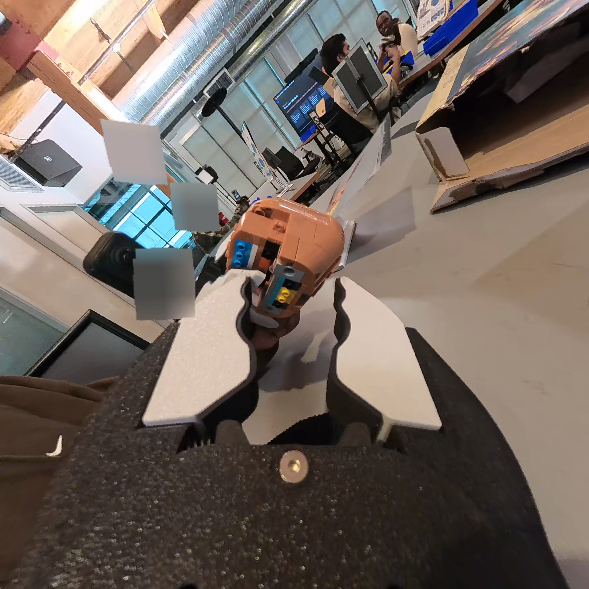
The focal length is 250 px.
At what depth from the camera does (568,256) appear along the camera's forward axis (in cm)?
15.9

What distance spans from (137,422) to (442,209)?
1.095ft

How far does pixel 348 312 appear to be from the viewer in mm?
100

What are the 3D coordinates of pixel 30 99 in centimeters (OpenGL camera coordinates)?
(-318.4, 235.4, -298.4)

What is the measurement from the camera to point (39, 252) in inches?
96.66

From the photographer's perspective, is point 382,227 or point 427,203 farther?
point 382,227

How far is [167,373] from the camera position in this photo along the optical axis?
2.85 inches

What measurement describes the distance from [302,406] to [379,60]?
3.609 metres

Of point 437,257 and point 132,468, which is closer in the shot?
point 132,468

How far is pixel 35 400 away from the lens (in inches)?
11.01

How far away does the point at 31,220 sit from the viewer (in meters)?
2.546

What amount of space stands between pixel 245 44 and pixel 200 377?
713.2 centimetres

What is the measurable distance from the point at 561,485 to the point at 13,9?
381.5 cm

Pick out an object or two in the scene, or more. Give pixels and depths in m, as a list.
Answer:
- brown brick model (287, 255): 0.126 m

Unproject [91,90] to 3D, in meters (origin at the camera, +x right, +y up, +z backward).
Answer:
(-2.626, 2.634, -3.193)

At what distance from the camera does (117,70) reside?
3845 millimetres

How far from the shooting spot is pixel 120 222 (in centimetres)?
485.4

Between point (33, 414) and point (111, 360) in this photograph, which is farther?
point (111, 360)
